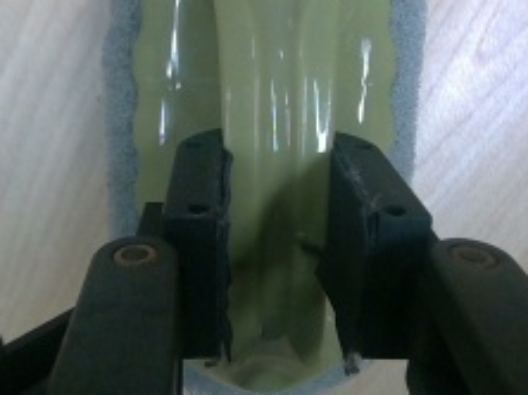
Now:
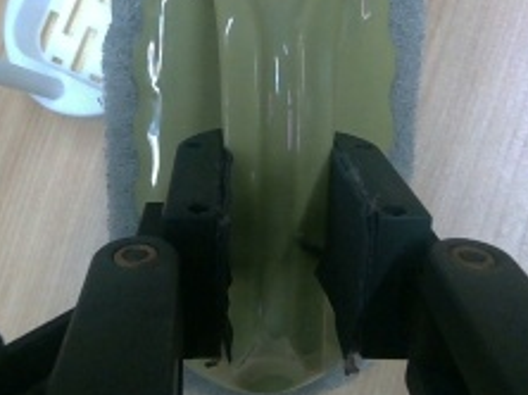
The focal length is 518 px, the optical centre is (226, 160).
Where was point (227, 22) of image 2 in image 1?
moved
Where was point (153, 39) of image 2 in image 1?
moved
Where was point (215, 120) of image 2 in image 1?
moved
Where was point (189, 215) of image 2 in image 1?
on the gripper
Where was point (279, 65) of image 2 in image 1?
moved
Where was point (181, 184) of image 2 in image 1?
on the gripper
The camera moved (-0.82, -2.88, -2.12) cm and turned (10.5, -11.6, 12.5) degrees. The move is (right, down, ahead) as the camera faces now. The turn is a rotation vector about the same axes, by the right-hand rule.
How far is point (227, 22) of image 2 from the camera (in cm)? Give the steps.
Same point in image 1: it moved, so can't triangulate
Depth ≈ 9.6 cm
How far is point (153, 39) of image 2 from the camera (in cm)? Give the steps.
Same point in image 1: it moved, so can't triangulate
Depth ≈ 11.3 cm
